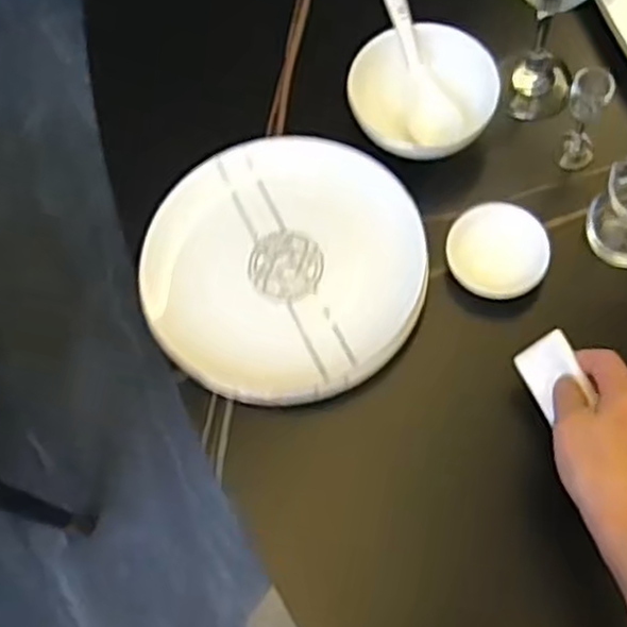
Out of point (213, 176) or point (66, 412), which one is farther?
point (66, 412)

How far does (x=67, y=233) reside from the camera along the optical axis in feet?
5.39

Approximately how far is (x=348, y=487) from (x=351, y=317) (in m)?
0.32

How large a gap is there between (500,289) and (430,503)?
34.0 cm

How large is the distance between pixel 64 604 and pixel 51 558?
75 millimetres

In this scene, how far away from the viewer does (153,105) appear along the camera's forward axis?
2.390 ft

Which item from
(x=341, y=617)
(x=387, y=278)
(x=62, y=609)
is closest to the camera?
(x=387, y=278)

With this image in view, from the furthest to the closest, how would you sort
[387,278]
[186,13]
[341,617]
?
[341,617]
[186,13]
[387,278]

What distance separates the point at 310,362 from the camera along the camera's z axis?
0.55m

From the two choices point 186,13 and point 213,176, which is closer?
point 213,176

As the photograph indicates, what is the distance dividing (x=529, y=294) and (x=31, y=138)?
52.35 inches

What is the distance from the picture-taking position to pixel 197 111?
753 mm

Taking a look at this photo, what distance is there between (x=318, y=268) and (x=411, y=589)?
41.3 cm

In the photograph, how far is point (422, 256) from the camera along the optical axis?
0.56m

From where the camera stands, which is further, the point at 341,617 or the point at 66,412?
the point at 66,412

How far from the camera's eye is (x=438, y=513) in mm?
811

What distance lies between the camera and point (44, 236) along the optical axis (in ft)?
5.35

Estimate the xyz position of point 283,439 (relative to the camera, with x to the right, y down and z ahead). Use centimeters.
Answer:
(-2.7, 13.3, 81.7)

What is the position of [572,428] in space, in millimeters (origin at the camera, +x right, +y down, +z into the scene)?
(146, 65, 420)

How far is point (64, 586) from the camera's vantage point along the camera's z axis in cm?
129.1

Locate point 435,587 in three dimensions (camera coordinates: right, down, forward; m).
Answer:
(0.131, 0.291, 0.806)

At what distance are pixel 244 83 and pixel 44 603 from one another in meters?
0.93

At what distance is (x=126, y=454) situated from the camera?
1339mm
